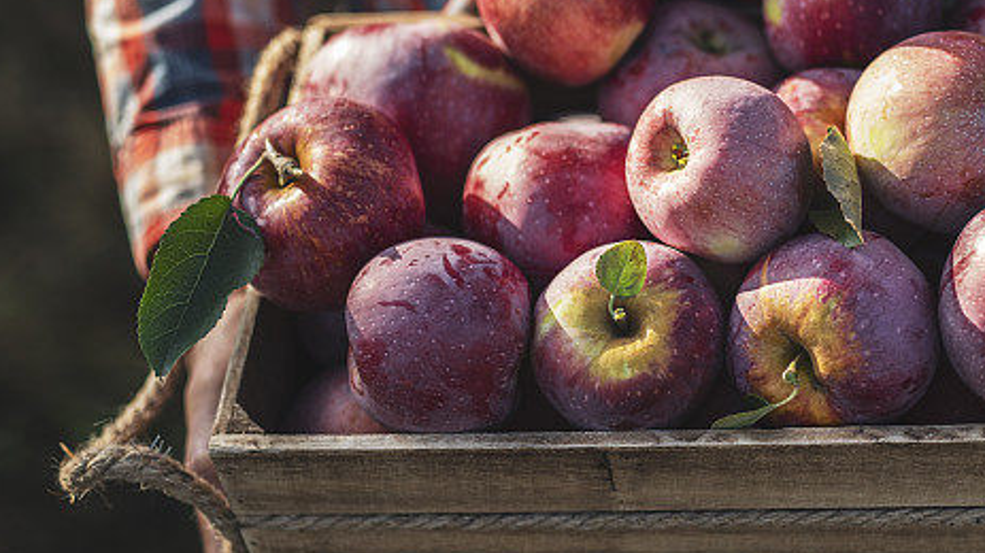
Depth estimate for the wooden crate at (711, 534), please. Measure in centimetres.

It's 72.7 centimetres away.

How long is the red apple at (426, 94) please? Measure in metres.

It measures roughly 0.080 metres.

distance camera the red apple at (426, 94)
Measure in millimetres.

780 millimetres or so.

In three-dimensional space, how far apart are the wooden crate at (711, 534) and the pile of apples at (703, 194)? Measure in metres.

Looks like 0.130 metres.

